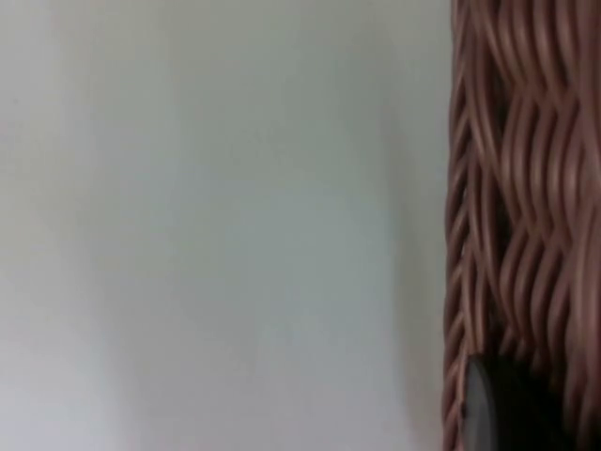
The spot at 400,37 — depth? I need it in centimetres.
Roughly 23.0 centimetres.
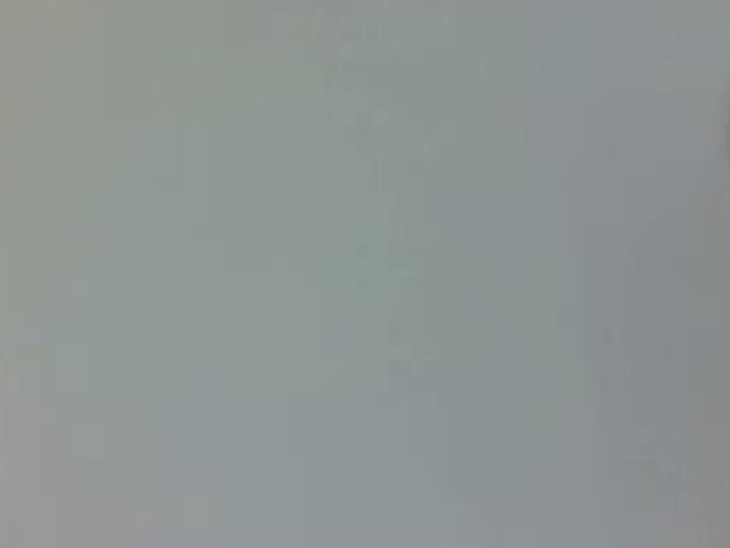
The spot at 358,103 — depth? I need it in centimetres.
Roughly 59.9 centimetres.
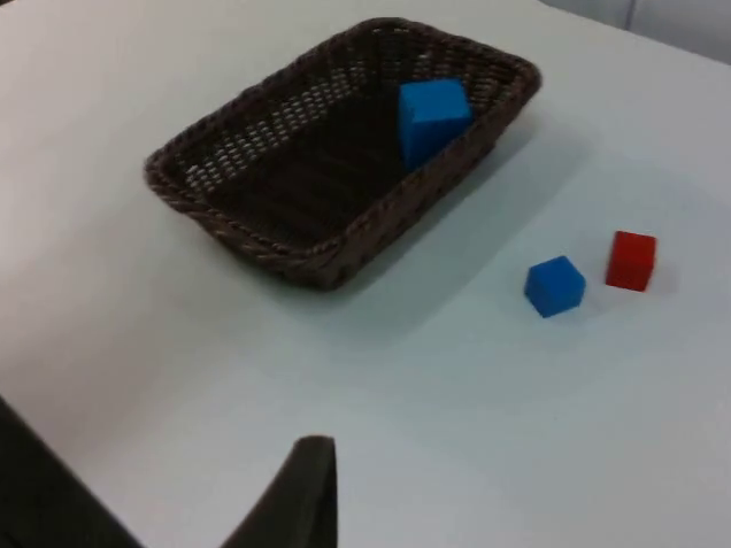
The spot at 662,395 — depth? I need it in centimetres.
Roughly 44.3 centimetres.
